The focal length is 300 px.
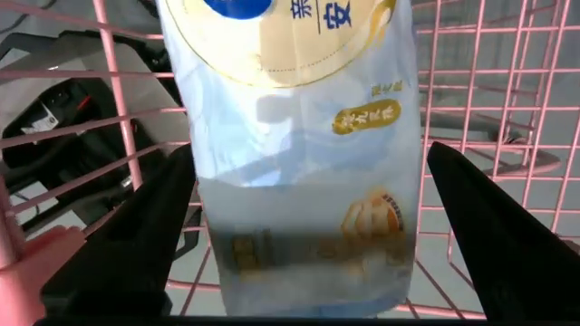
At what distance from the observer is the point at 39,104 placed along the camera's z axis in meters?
0.705

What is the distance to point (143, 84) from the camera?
60.4 cm

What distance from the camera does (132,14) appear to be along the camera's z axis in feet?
2.569

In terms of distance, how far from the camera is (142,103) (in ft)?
2.021

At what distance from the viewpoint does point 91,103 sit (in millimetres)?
675

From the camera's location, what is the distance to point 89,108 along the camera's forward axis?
67.8 centimetres

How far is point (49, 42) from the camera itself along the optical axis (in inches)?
24.60

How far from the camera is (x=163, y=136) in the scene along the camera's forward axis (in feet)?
2.128
